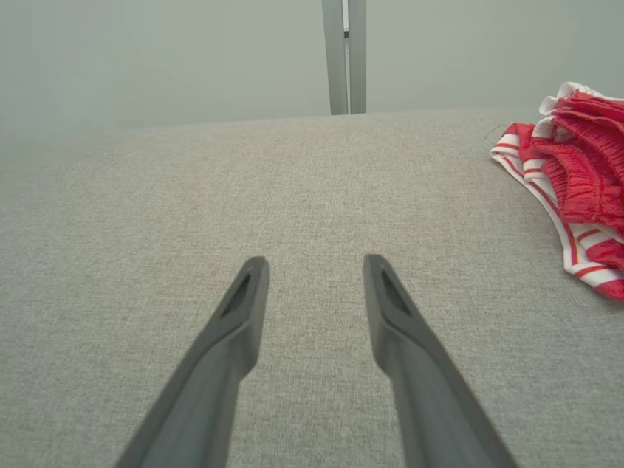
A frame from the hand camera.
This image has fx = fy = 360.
From the camera's viewpoint, the farther of the spot at pixel (82, 39) and the spot at pixel (210, 263) is the spot at pixel (82, 39).
The spot at pixel (296, 359) and the spot at pixel (240, 164) sit about 0.222 m from each other.
The spot at pixel (338, 88) is at a depth of 0.731 m.
From where the picture was taken, the spot at pixel (240, 164) is about 0.358 m away.
